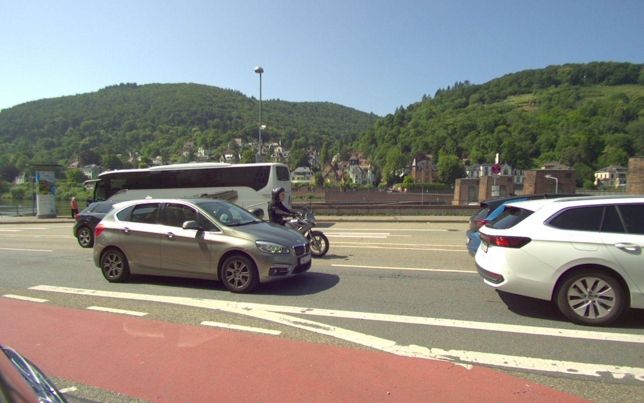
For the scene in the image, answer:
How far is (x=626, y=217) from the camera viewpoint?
161 inches

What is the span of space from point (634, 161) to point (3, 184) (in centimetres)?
9061

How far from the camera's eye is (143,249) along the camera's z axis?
6.15 metres

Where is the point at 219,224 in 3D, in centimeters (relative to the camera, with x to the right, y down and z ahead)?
(-172, 37, 593)

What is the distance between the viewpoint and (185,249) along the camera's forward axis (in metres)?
5.89

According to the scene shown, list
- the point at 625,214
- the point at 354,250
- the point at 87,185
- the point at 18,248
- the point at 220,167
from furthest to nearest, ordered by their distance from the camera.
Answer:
the point at 87,185 > the point at 220,167 > the point at 18,248 > the point at 354,250 > the point at 625,214

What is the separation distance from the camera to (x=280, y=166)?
66.7 ft

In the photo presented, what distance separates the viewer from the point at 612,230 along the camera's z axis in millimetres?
4129

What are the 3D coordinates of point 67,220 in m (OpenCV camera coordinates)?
(-19.93, 1.41, 27.39)

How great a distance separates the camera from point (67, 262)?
872cm

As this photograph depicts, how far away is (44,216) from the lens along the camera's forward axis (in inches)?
1107

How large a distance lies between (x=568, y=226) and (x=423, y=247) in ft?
21.8

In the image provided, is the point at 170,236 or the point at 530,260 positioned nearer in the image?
the point at 530,260

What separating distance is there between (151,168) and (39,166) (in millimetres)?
13043

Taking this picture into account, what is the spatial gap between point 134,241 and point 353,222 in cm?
1603

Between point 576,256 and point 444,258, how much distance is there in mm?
4837

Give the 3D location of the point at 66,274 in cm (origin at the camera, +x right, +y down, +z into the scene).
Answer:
(-532, 147, 729)

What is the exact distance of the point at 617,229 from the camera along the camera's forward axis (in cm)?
409

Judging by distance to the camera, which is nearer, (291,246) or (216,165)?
(291,246)

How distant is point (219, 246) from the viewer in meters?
5.69

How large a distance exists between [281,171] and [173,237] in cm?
1505

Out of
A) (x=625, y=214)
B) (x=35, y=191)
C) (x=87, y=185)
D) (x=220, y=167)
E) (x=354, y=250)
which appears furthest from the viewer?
(x=35, y=191)
